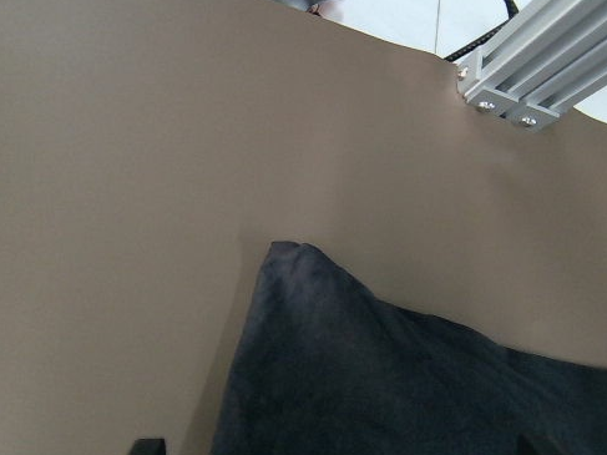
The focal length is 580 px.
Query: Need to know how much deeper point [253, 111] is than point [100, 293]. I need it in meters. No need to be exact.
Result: About 0.06 meters.
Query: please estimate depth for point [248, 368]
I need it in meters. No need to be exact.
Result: About 0.27 meters.
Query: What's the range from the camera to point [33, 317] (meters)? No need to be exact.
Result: About 0.25 meters.
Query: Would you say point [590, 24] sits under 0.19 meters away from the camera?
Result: No.
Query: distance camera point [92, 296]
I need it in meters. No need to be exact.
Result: About 0.26 meters.
